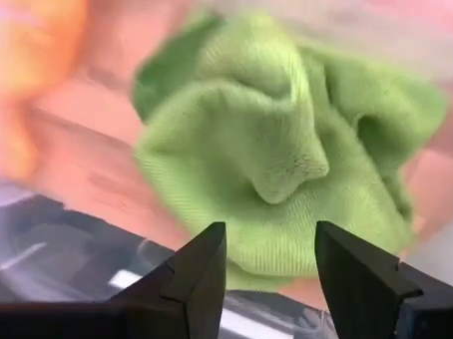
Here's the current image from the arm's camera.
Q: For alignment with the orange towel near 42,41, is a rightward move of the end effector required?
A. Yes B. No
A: B.
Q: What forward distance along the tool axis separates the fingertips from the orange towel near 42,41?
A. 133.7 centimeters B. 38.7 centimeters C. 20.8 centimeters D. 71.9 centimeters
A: C.
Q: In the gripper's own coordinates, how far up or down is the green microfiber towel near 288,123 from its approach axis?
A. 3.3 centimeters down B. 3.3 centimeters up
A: B.
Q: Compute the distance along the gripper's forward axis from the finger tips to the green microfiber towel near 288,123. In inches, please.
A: 1.1 inches.
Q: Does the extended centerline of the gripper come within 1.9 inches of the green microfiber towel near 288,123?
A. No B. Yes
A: B.
